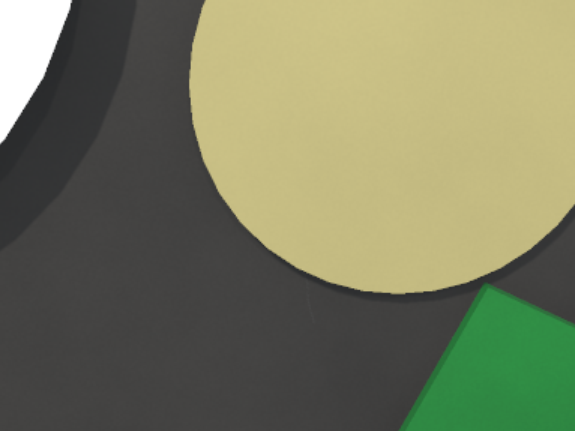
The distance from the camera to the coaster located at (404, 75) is 204mm.
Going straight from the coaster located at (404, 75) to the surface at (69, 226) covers 77mm.
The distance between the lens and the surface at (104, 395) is 226mm.
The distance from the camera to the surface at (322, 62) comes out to 202mm.
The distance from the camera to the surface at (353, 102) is 205mm.
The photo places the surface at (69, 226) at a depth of 214mm.
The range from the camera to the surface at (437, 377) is 225mm.
